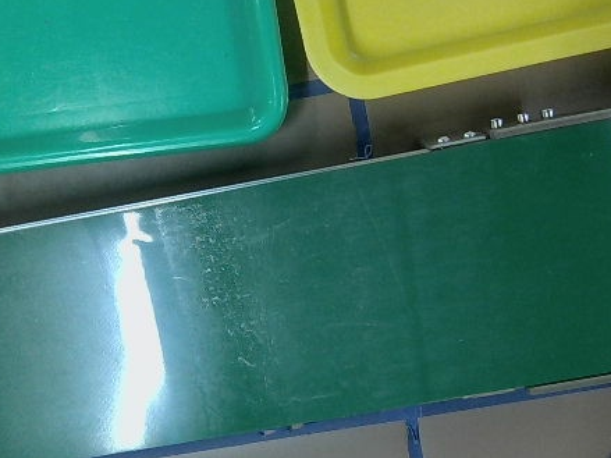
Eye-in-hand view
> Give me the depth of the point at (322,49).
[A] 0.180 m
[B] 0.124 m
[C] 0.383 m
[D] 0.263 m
C
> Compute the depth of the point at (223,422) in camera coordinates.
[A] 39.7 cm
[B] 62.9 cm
A
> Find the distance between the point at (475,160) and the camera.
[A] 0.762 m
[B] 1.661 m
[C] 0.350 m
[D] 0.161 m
C
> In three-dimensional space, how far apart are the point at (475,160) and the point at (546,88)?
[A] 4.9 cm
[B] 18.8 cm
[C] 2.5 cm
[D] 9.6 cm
D
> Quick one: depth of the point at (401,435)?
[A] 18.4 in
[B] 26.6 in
A
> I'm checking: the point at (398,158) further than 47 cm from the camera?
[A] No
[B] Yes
A
